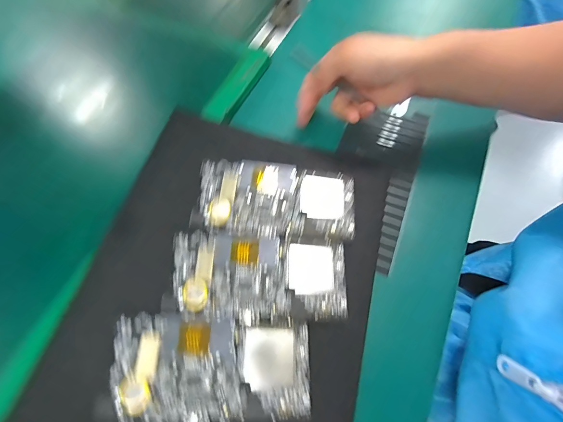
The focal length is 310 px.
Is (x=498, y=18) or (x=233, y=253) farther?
(x=498, y=18)

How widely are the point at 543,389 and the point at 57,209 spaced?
150.5 centimetres

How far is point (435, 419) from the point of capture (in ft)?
0.979

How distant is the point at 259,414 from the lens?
23.1 cm

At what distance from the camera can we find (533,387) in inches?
6.64

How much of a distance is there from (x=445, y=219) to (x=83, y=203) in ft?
4.663

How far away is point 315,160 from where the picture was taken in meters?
0.349

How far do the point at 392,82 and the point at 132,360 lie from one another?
0.330m

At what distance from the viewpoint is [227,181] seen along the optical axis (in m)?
0.308

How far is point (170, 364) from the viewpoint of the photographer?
0.240m

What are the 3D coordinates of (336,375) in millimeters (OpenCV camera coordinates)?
(44, 134, 249)

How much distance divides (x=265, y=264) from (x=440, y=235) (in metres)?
0.181

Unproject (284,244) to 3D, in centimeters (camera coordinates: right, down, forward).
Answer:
(0.3, 3.2, 28.8)

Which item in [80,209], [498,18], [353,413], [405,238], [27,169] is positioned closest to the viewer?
[353,413]

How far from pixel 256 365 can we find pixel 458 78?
1.013ft

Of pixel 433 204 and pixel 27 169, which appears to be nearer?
pixel 433 204

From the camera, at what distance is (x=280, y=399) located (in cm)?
23.4

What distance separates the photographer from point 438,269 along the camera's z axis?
294 mm

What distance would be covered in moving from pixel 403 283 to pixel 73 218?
1.396m

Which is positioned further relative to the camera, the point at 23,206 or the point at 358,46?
the point at 23,206

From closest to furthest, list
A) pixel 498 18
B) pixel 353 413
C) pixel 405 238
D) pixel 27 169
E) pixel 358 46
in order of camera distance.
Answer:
pixel 353 413 < pixel 358 46 < pixel 405 238 < pixel 498 18 < pixel 27 169

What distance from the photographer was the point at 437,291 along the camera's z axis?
0.283m

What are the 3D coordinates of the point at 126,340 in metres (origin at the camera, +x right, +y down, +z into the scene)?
(-0.124, 0.103, 0.245)
